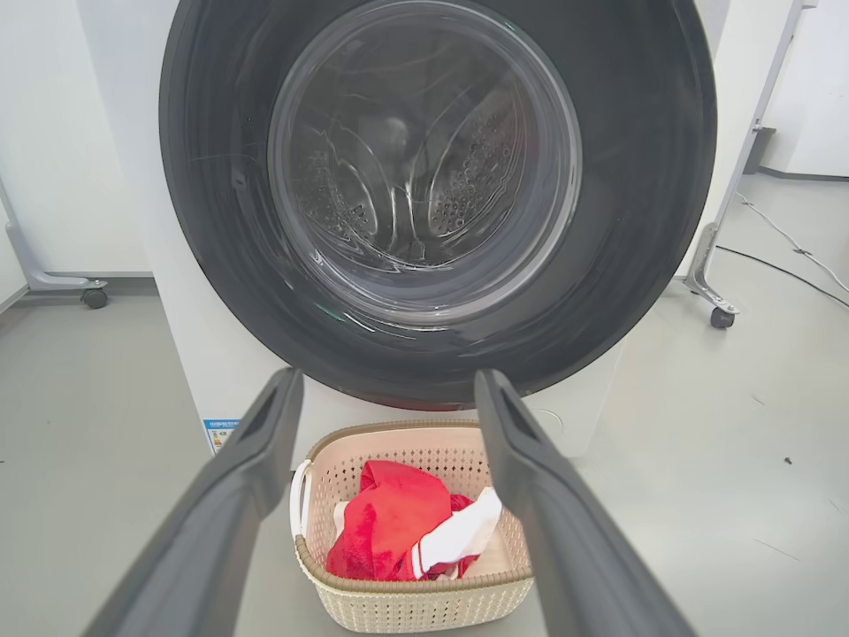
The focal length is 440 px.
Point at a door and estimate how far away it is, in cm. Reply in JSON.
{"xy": [645, 177], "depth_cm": 35.5}
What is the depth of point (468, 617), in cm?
40.1
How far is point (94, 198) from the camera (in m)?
1.04
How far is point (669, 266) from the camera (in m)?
0.36
